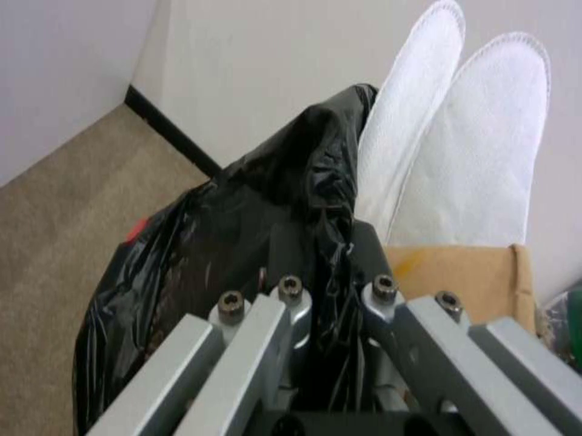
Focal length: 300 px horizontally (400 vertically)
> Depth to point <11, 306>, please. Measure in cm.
45.3 cm
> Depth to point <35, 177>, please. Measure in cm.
58.2 cm
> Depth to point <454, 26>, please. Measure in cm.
15.4 cm
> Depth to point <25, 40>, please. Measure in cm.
42.8 cm
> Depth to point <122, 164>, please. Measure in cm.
75.5 cm
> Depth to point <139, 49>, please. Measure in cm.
82.4 cm
